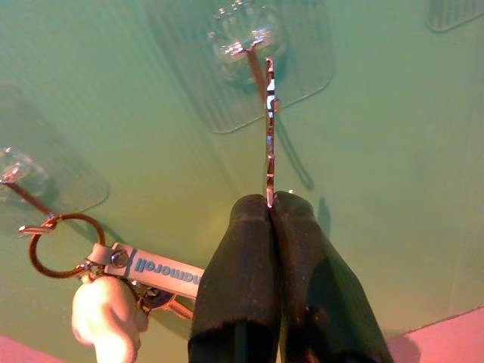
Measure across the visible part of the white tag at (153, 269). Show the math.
Physical size: about 1.4 cm
Opposite edges: (149, 285), (158, 255)
Size in pixels = sqrt((158 - 149)^2 + (285 - 255)^2) = 31 px
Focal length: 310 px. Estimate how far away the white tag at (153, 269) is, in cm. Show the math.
Depth = focal length * physical size / size in pixels = 310 * 1.4 / 31 = 14.0 cm
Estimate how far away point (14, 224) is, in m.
0.125
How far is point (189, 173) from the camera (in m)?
0.128
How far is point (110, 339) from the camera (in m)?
0.117
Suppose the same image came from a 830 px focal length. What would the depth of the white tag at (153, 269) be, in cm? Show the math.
Depth = focal length * physical size / size in pixels = 830 * 1.4 / 31 = 37.5 cm
